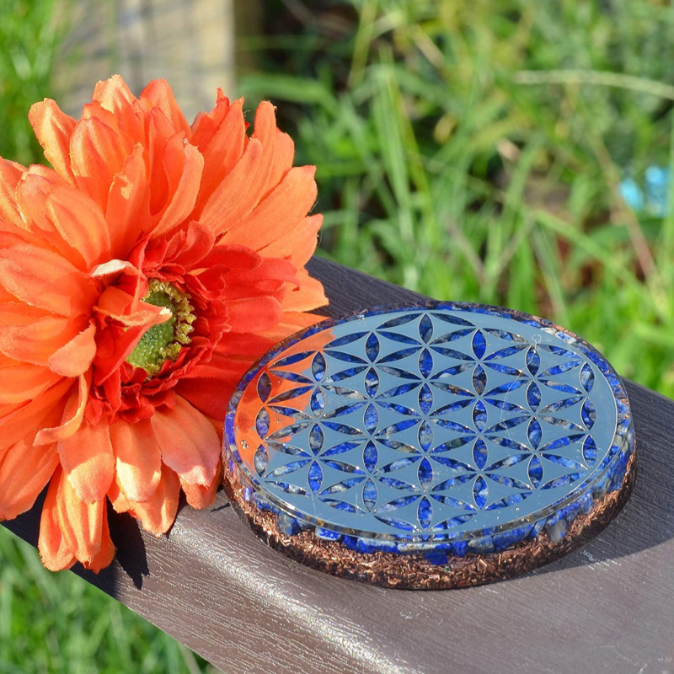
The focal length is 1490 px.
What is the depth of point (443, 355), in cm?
39.1
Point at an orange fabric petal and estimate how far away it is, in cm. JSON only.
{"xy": [128, 204], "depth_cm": 36.2}
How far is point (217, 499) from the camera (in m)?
0.386
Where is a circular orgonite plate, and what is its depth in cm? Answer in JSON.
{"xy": [430, 444], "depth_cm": 36.1}
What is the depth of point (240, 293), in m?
0.386
